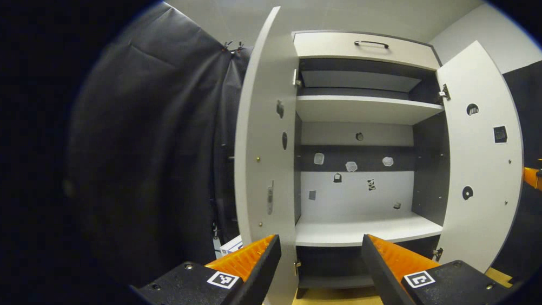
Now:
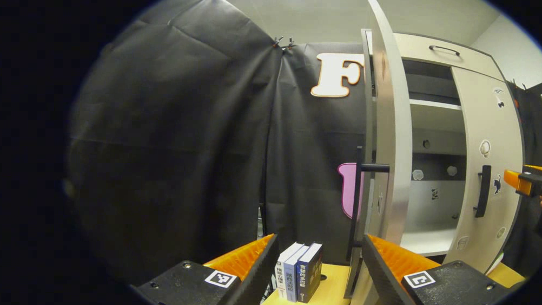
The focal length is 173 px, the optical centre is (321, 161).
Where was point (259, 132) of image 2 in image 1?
[205, 133]
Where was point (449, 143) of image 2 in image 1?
[383, 134]
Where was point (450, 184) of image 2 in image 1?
[389, 174]
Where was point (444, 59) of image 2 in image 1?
[369, 53]
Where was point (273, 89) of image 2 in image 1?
[219, 92]
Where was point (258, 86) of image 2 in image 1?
[204, 91]
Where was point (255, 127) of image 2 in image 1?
[201, 129]
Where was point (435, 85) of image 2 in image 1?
[368, 79]
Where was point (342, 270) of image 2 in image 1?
hidden
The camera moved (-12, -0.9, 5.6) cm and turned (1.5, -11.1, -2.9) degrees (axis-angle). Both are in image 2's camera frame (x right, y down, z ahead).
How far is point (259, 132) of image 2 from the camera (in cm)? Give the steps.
In image 1: (205, 133)
Lens distortion: too large to triangulate
Depth ≈ 64.7 cm
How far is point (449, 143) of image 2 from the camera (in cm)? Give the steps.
In image 1: (383, 134)
Lens distortion: too large to triangulate
Depth ≈ 56.6 cm
